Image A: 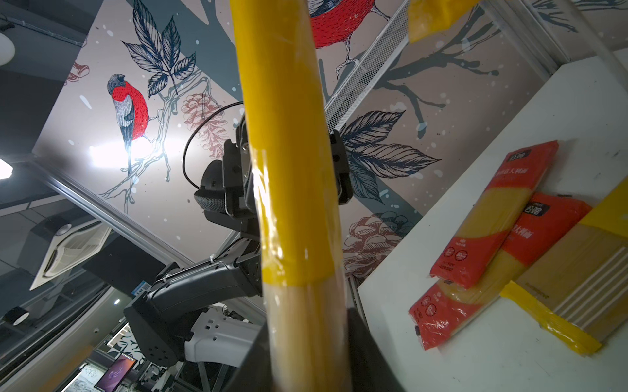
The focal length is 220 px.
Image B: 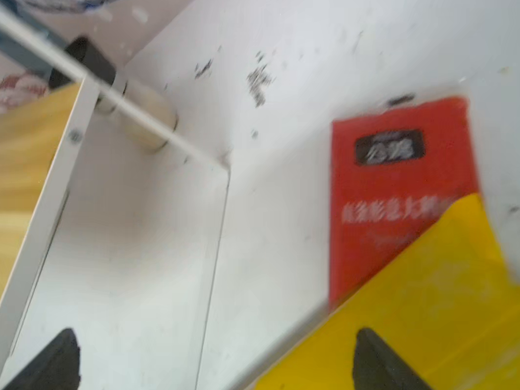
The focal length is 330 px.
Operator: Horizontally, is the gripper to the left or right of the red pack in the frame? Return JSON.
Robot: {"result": "left"}
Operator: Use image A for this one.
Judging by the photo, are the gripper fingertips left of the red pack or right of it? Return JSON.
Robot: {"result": "left"}
